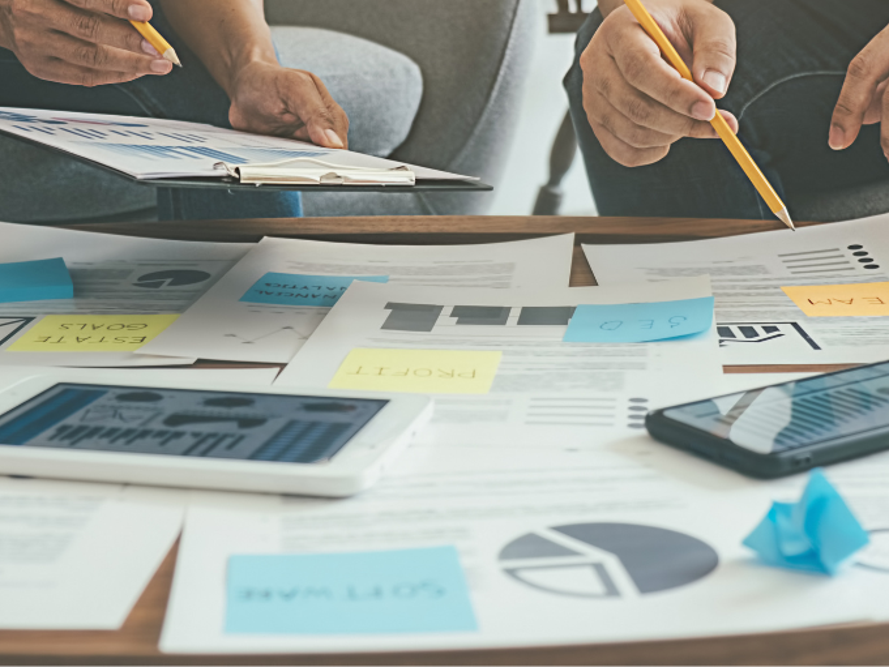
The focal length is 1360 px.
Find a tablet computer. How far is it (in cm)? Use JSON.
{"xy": [175, 436], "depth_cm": 47.8}
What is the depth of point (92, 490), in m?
0.458
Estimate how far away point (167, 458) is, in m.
0.460
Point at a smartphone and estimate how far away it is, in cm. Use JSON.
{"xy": [830, 417], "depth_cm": 48.8}
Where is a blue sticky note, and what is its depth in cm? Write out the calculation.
Pixel: (349, 593)
Opposite edges: (229, 595), (466, 593)
Size in pixels = √((466 - 229)² + (595 - 593)²) = 237 px
Physical size ≈ 7.0 cm
Depth = focal length · physical size / size in pixels = 1360 · 7.0 / 237 = 40.2 cm
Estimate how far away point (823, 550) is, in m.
0.401
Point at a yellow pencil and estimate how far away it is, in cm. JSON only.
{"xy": [718, 120], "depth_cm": 70.6}
